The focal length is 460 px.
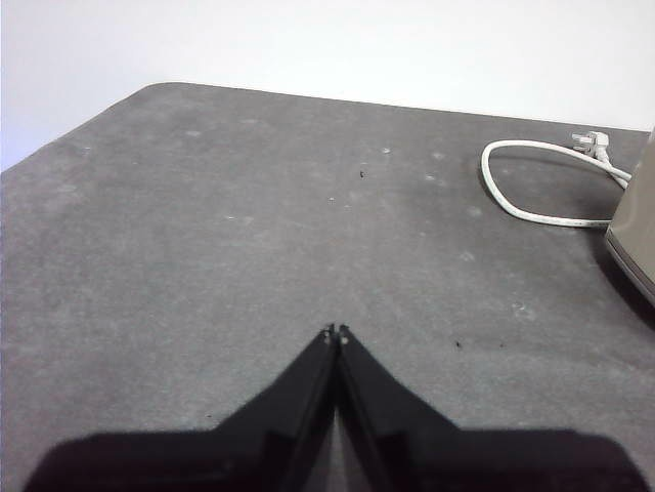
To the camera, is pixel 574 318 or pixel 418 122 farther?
pixel 418 122

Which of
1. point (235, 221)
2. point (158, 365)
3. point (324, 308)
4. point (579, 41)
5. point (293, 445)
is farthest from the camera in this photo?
point (579, 41)

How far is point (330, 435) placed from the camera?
117 mm

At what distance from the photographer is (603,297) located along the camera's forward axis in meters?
0.364

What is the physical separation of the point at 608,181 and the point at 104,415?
576 millimetres

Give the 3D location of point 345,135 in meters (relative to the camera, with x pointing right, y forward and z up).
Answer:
(0.014, 0.626, 0.149)

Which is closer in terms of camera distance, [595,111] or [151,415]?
[151,415]

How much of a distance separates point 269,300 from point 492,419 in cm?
16.1

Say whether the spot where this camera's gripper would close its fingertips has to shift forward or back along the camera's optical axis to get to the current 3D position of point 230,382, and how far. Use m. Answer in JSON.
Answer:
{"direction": "forward", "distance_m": 0.134}

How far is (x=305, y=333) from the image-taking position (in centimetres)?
30.5

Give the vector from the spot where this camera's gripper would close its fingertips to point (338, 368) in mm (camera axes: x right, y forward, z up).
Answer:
(1, -23, -2)

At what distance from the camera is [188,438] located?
0.057 m

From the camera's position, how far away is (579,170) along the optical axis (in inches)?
23.03

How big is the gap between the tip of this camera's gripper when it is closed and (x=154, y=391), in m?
0.169

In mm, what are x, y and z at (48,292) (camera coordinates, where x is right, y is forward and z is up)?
(-194, 317, -31)

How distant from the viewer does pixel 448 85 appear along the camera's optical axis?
2.433 feet

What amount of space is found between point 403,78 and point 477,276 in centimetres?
46.7

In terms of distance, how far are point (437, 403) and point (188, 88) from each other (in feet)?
2.167

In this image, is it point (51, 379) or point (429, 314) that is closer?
point (51, 379)

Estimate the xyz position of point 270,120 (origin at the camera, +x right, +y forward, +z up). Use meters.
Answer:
(-0.090, 0.649, 0.176)

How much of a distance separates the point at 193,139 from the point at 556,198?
42.5 centimetres

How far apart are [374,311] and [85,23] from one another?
2.246 ft

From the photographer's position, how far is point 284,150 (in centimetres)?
56.6

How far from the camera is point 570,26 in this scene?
0.681 metres

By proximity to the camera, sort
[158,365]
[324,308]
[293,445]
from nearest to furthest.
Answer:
[293,445] → [158,365] → [324,308]

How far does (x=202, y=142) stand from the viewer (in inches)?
22.05

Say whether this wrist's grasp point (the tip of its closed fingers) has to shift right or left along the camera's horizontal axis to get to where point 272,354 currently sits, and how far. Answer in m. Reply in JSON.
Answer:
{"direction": "left", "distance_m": 0.038}
